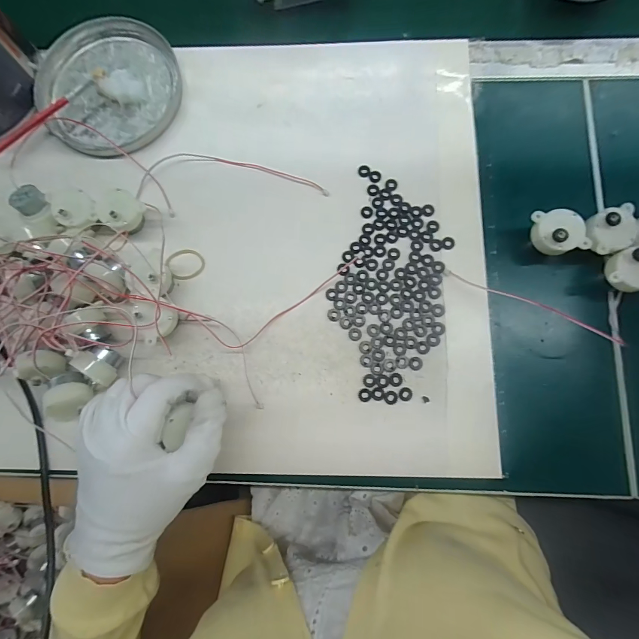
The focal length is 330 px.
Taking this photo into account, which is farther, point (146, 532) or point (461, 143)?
point (461, 143)

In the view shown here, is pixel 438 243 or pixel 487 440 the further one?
pixel 438 243

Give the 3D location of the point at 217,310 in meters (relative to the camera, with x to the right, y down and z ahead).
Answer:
(-0.086, -0.007, 0.272)

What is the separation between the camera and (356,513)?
291mm

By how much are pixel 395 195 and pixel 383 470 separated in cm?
22.6

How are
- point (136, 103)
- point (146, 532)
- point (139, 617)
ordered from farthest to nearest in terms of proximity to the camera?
1. point (136, 103)
2. point (139, 617)
3. point (146, 532)

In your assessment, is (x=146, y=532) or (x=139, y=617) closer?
(x=146, y=532)

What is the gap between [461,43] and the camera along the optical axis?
32.2cm

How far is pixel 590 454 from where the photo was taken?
0.852 feet

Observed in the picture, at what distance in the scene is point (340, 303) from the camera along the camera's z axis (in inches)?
10.91

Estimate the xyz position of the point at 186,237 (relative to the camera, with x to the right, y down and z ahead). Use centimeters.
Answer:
(-11.7, -7.0, 28.6)

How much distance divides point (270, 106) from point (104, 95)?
15.5 centimetres

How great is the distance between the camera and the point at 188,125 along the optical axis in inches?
11.94

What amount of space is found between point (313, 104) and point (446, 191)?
0.143 metres

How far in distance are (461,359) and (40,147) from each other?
405 mm

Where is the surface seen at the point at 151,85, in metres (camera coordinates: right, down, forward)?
(-0.156, -0.216, 0.309)

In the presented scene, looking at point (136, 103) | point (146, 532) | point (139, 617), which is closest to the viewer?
point (146, 532)

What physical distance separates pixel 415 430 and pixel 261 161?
0.265 metres

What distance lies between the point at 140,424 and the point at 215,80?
1.003 ft

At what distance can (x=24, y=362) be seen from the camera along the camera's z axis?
9.19 inches

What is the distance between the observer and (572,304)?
0.943ft

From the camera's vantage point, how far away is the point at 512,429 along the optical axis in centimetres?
26.3

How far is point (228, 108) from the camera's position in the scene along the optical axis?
0.308 metres
